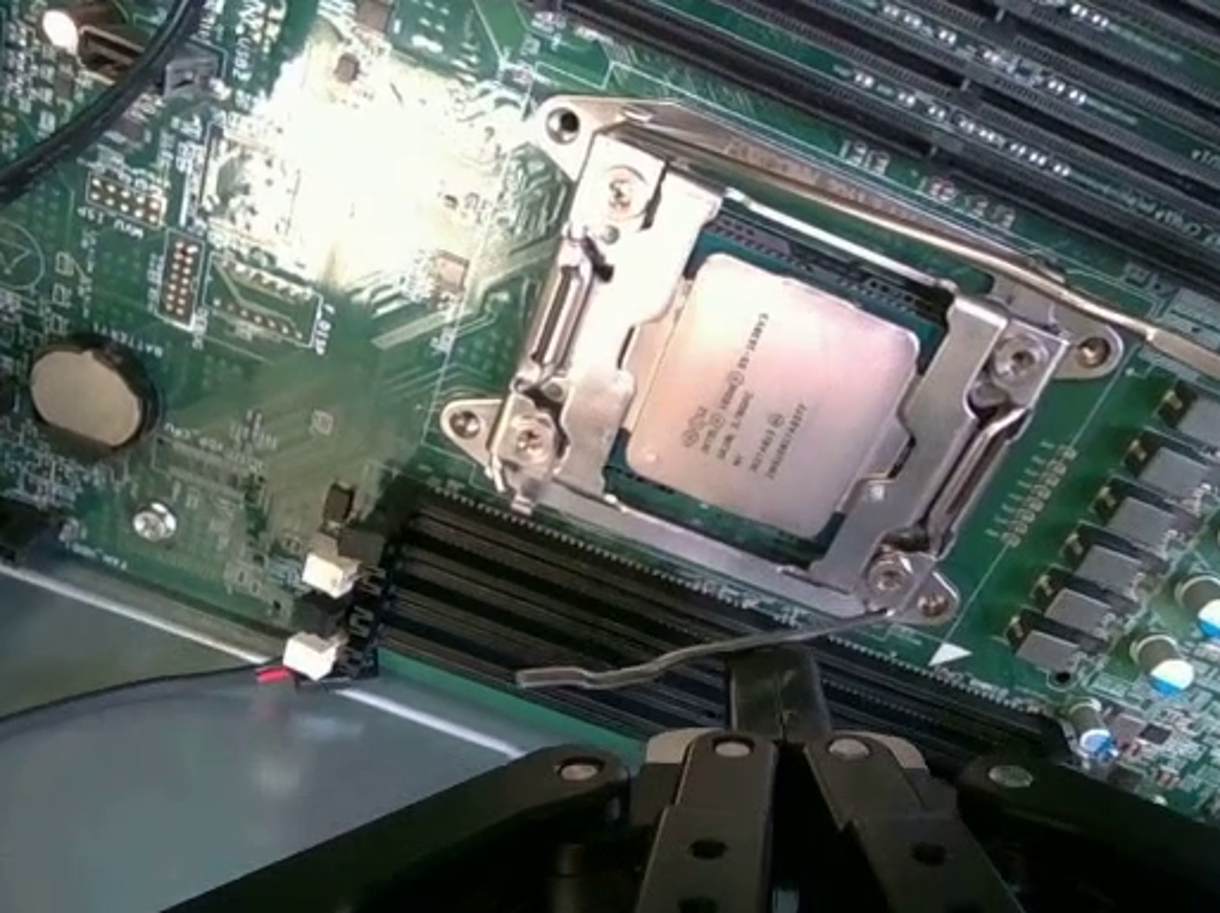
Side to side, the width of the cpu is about 4 cm.
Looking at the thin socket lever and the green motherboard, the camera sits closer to the green motherboard.
